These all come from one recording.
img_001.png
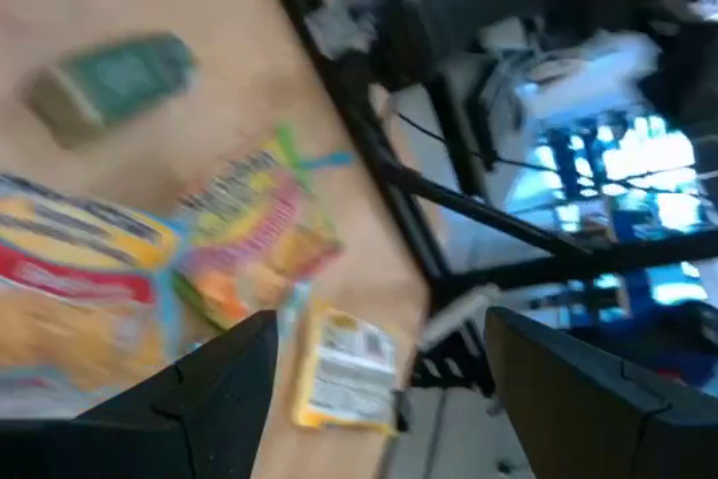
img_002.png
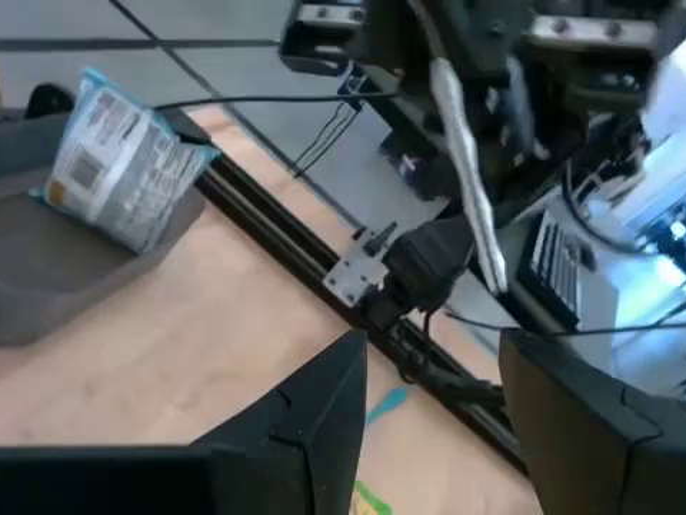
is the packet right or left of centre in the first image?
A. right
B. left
B. left

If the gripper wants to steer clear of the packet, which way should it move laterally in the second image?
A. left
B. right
B. right

